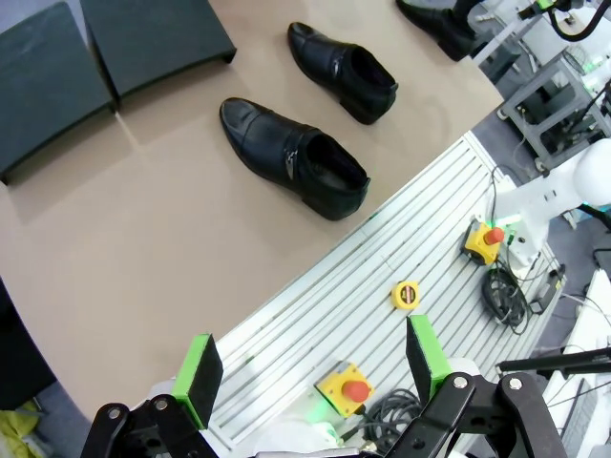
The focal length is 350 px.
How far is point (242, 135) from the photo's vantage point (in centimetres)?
51.4

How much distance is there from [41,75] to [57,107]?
71 millimetres

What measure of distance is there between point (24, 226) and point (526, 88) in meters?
2.80

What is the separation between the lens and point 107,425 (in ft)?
0.27

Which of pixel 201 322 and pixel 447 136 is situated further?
pixel 447 136

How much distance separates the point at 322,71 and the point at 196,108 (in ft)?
0.79

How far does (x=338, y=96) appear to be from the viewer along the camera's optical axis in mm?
638

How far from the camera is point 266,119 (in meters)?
0.52

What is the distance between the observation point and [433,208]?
2.671 ft

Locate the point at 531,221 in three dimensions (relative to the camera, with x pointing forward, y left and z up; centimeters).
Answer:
(77.1, -57.8, 3.3)

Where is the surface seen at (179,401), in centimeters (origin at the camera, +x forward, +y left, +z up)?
(10.1, 4.3, -5.6)

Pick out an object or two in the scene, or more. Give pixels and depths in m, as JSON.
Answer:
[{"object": "tape measure", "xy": [406, 294], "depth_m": 0.706}]

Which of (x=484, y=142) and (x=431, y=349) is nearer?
(x=431, y=349)

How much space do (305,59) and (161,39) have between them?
27.4 cm

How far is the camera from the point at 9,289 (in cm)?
36.7

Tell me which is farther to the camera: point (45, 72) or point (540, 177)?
point (540, 177)

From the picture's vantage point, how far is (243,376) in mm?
581

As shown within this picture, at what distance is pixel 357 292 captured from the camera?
0.69 meters
